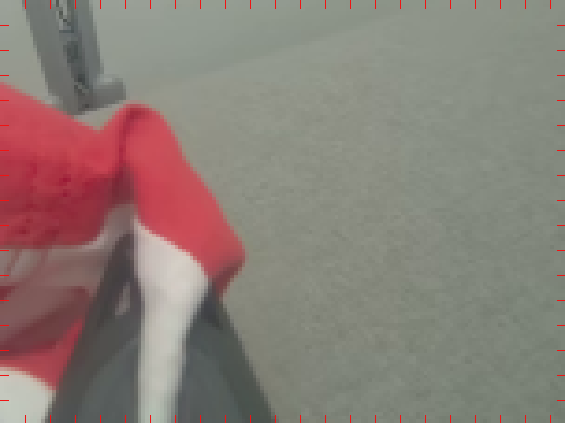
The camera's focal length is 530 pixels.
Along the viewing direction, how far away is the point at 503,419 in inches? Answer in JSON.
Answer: {"estimate_in": 7.5}
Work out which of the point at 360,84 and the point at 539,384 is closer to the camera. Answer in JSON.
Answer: {"estimate": "point at 539,384"}
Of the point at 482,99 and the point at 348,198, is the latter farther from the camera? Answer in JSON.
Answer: {"estimate": false}
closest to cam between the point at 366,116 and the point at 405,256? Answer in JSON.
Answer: {"estimate": "point at 405,256"}
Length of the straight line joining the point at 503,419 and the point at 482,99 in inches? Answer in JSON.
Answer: {"estimate_in": 8.0}
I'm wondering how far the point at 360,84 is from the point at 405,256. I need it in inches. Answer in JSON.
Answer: {"estimate_in": 6.1}
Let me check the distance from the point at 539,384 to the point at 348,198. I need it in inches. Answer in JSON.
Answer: {"estimate_in": 4.3}
